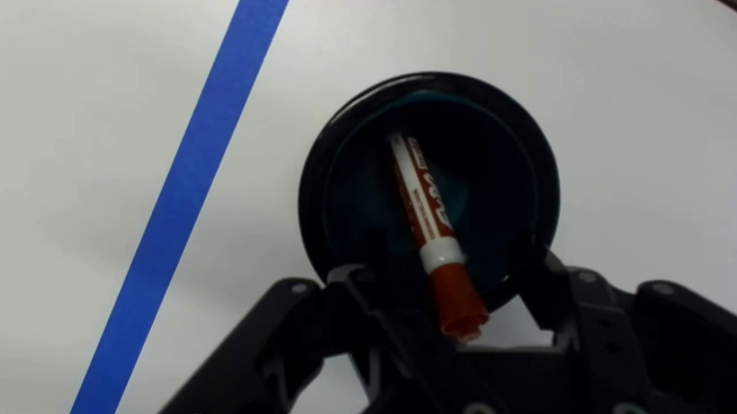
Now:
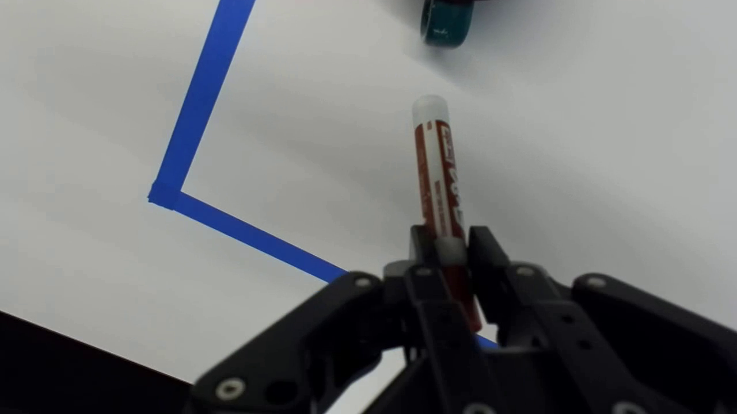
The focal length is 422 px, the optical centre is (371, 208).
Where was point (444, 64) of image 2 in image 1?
hidden
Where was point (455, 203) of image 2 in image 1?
moved
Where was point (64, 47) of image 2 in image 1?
out of view
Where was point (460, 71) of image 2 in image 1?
hidden
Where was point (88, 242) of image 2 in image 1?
out of view
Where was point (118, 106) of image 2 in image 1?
out of view
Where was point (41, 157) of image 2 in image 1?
out of view
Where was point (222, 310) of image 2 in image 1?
out of view
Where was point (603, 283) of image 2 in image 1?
on the gripper
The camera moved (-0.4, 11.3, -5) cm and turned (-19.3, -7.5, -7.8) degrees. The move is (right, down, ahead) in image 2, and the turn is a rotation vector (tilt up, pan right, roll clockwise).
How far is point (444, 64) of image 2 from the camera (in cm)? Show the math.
Same point in image 1: hidden, so can't triangulate
Estimated depth ≈ 32.9 cm
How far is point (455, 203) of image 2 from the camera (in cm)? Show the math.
Same point in image 1: it moved, so can't triangulate
Estimated depth ≈ 17.8 cm
